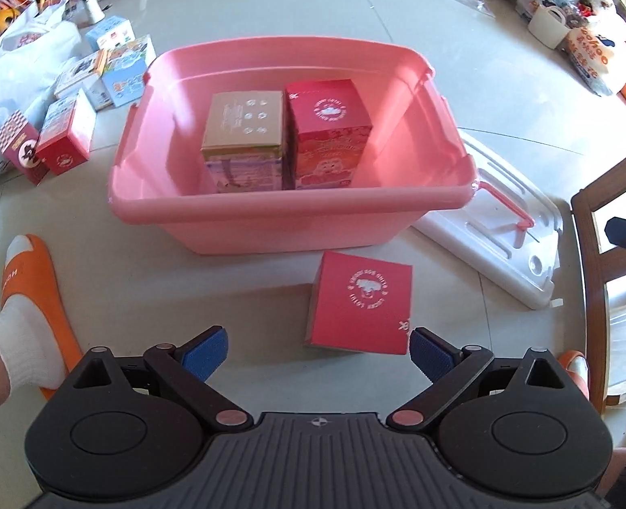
### I want to know how far the pink plastic bin located at (250, 228) is from the camera. Answer in meters. A rough figure will do.
0.25 m.

### Estimate how far from the lens the red box located at (329, 111) is. Answer in meters. A rough figure will do.
0.26 m.

### I'd like the distance from the camera to the tan-topped box located at (244, 125). Answer in meters. A rough figure will do.
0.25 m.

### If I'm looking through this camera, how far away is the white lid located at (497, 241) (meters)? A rough figure will do.
0.35 m.

### depth of the spot at pixel (208, 145)
Answer in meters. A rough figure will do.
0.24 m.

